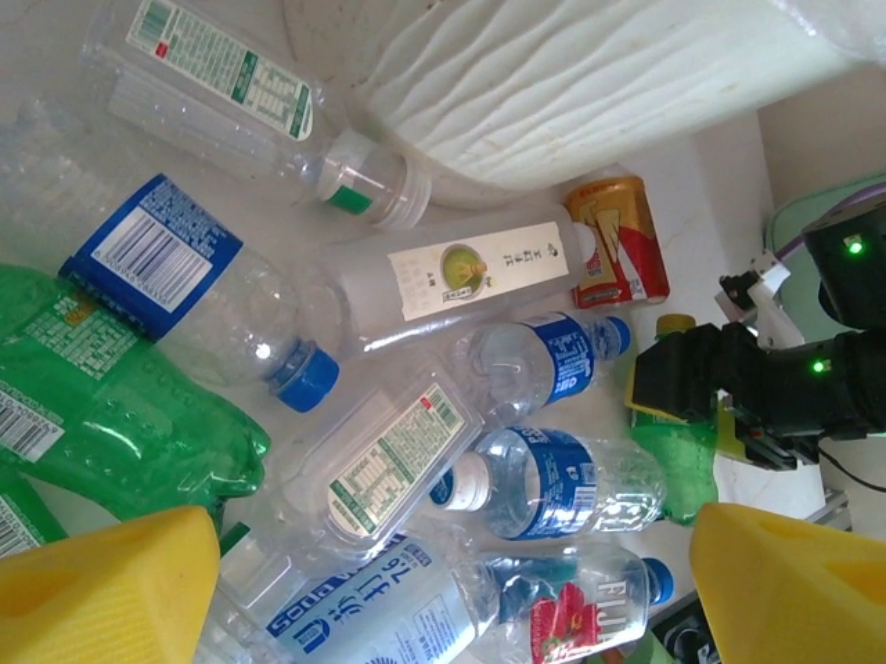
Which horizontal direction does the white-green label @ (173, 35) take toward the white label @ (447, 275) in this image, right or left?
right
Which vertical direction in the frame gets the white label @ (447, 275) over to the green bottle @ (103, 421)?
down
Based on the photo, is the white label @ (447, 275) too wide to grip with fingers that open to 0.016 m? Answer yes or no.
yes
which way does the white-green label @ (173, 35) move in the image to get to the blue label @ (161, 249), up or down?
down
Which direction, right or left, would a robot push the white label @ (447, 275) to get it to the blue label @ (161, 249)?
left
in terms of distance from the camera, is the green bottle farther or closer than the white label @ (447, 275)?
closer
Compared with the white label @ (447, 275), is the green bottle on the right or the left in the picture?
left
